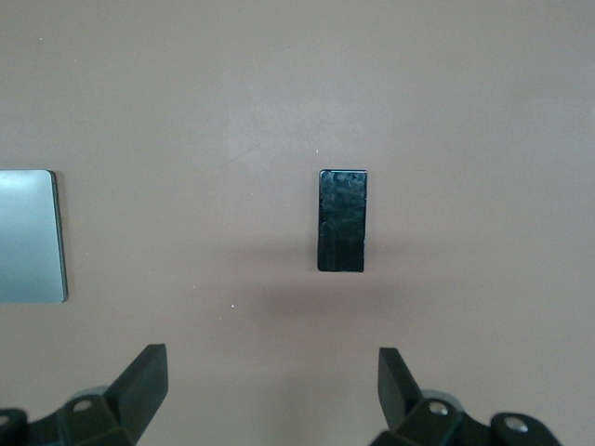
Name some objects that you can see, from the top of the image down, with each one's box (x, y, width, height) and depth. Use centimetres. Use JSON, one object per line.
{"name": "black smartphone", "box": [318, 169, 49, 103], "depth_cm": 54.6}
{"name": "silver laptop", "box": [0, 170, 67, 134], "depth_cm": 57.1}

